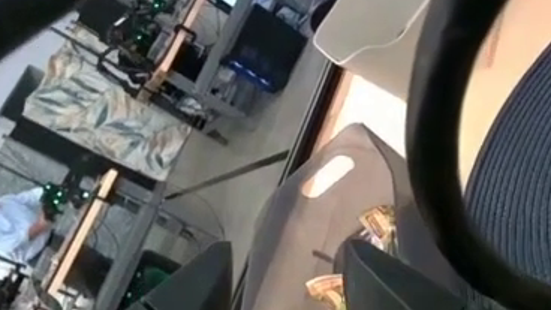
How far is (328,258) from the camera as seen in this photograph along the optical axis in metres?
0.43

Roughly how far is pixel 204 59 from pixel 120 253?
1.46 m

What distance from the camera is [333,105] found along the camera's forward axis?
2.012 ft

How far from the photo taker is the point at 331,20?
0.54m

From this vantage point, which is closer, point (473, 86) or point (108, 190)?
point (473, 86)

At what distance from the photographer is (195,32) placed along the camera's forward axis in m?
3.44

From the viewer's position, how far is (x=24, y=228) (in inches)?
122.29

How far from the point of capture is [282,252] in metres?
0.41

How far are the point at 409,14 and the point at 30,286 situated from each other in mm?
3150

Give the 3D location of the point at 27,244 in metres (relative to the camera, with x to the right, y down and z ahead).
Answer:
(-1.645, 0.594, 3.083)

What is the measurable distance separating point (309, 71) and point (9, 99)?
7.280 feet

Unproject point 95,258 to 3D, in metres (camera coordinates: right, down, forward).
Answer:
(-1.120, 0.640, 2.911)

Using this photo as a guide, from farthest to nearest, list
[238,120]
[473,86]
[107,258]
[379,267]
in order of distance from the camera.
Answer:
[238,120]
[107,258]
[473,86]
[379,267]

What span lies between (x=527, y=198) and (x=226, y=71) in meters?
3.32

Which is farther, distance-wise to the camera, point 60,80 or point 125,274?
point 60,80

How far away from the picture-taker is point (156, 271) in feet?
8.85

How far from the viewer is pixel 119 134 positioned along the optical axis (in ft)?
12.15

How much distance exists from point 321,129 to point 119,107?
3.39 meters

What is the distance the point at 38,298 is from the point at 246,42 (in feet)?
6.99

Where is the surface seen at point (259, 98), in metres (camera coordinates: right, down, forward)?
(-0.131, -0.444, 3.851)

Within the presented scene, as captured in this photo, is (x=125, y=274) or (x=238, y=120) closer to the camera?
(x=125, y=274)

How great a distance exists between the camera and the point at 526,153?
32.2cm

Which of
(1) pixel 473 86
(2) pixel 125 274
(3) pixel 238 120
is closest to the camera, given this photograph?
(1) pixel 473 86
